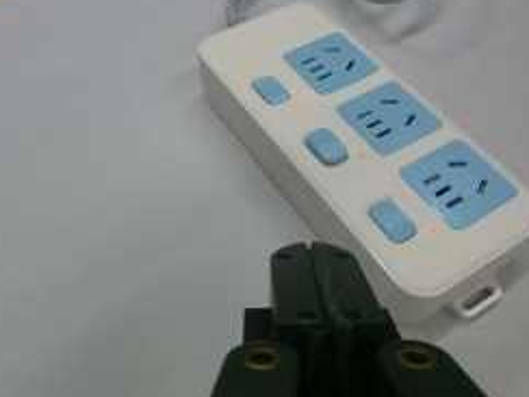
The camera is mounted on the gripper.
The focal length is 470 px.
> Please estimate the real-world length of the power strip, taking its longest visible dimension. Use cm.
17.4 cm
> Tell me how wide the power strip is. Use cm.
7.4 cm
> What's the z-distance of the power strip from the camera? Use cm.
18.1 cm
